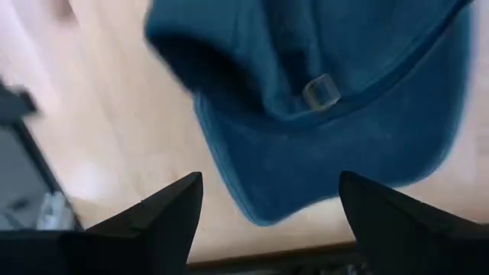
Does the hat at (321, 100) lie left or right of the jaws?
right
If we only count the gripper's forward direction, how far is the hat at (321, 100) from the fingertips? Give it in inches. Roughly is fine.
3
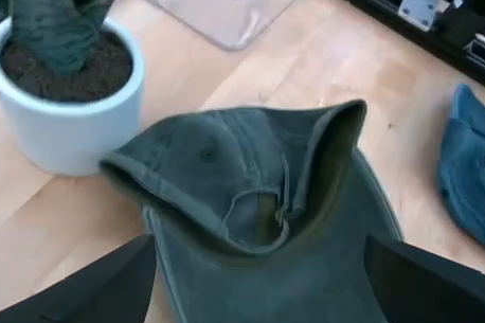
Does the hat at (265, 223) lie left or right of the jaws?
right
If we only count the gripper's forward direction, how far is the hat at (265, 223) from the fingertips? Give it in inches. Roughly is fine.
5
